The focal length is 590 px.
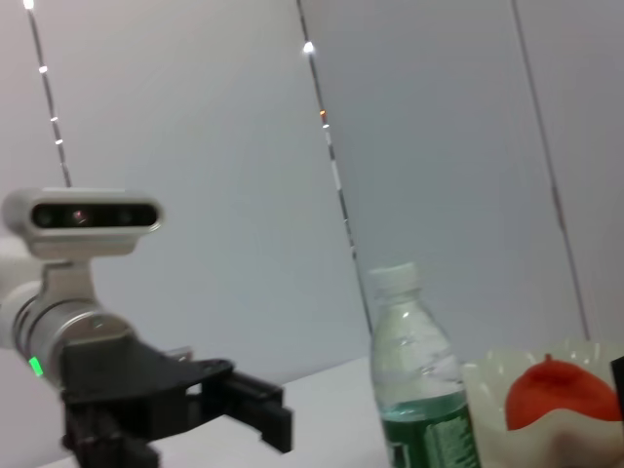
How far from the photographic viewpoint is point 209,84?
889 mm

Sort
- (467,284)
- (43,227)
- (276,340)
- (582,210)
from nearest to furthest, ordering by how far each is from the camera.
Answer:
(43,227) < (582,210) < (467,284) < (276,340)

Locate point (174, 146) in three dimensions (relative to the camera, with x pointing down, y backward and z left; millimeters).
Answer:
(-129, -860, 210)

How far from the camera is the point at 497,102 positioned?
2.184 feet

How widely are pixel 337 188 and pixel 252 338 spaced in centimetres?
27.9

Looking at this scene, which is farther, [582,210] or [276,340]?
[276,340]

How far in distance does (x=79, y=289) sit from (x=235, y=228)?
0.486 meters

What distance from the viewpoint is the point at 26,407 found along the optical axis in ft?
2.493

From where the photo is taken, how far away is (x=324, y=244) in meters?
0.951

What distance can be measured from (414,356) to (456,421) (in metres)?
0.048

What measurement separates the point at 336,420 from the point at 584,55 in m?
0.458

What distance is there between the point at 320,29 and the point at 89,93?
14.20 inches

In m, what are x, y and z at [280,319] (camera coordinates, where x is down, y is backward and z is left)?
(0.130, -0.910, 0.059)

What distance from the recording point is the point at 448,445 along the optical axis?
37.1 centimetres

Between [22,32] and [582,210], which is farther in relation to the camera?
[22,32]

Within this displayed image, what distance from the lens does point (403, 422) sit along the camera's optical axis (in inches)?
14.79

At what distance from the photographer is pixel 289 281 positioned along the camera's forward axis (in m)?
0.921

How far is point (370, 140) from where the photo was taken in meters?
0.880

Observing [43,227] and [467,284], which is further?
[467,284]

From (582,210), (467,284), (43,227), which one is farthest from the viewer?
(467,284)

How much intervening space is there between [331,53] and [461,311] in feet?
1.443

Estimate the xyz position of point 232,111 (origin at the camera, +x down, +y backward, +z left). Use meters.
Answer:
(-0.189, -0.901, 0.131)

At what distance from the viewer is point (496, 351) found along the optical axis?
0.604 metres
